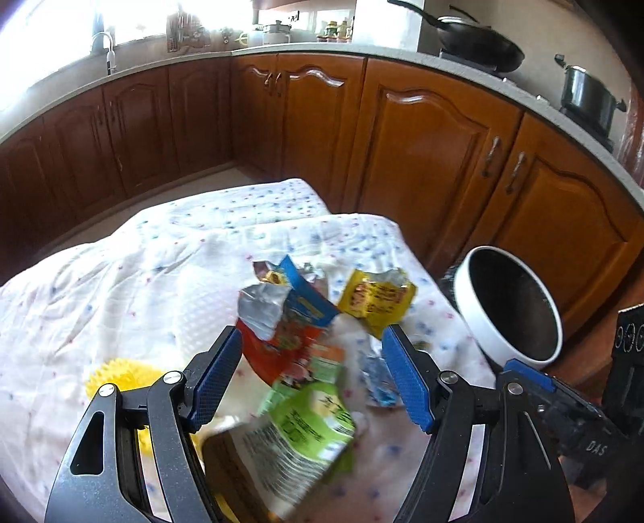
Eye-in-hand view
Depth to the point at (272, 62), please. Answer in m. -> Looks like 0.778 m.
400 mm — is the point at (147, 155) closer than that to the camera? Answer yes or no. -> No.
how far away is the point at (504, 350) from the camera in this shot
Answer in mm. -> Around 189 mm.
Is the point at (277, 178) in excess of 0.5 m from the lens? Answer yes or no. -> Yes.
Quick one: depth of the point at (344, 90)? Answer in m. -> About 0.638 m from the camera.
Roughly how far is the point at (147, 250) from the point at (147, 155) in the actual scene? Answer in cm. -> Roughly 114.5 cm.
